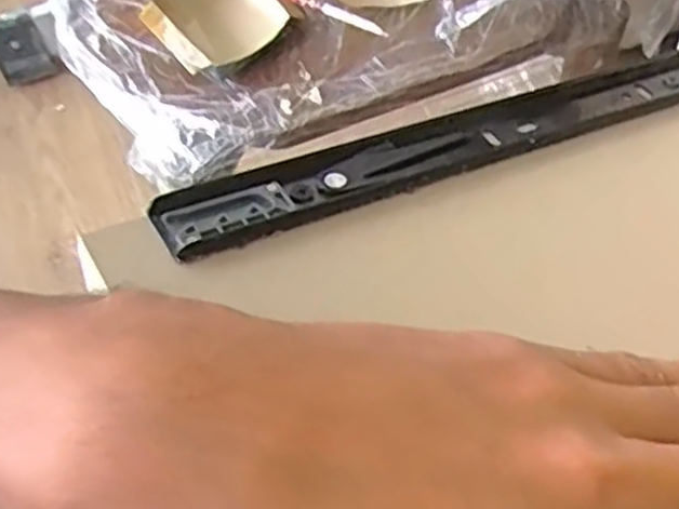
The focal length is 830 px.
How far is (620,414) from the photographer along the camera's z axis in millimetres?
178

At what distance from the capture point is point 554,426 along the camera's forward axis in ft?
0.539

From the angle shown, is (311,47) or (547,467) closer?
(547,467)

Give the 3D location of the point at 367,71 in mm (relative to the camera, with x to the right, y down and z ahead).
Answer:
(23, -140, 654)

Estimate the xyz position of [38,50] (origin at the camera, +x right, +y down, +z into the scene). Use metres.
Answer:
(-0.404, -0.273, 1.182)

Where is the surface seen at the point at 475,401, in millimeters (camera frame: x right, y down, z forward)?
(28, 30, 167)

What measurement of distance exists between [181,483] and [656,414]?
108mm

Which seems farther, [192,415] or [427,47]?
[427,47]

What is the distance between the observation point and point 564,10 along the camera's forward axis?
2.168 feet

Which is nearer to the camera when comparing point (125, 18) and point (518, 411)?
point (518, 411)

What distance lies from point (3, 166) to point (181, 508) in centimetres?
114.6

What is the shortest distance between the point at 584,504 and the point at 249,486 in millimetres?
64

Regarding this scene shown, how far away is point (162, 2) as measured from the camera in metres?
0.673

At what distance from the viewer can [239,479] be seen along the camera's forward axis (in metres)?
0.151

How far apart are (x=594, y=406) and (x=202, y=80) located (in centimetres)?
51.2

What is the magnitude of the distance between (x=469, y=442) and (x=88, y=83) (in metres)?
0.587

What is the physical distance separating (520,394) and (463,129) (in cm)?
14.6

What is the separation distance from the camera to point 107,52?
2.190 feet

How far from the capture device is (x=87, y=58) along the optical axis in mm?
683

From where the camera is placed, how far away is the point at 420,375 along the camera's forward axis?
0.561 feet

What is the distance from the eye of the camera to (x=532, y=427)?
16.3 cm
